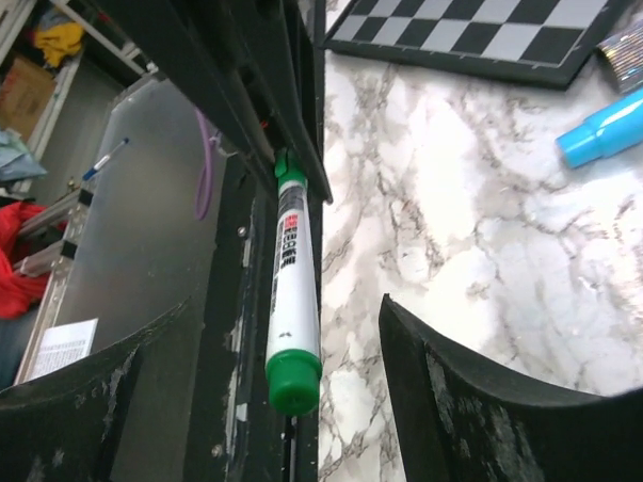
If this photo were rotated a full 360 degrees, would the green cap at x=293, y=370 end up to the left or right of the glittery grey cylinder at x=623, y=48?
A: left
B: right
A
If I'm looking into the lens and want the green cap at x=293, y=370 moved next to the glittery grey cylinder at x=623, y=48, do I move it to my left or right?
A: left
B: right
A
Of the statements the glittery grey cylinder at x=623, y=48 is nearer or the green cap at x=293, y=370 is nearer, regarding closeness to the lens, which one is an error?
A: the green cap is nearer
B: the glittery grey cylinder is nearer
B
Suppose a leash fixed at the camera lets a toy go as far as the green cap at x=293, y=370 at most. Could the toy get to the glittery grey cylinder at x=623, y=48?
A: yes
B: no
B
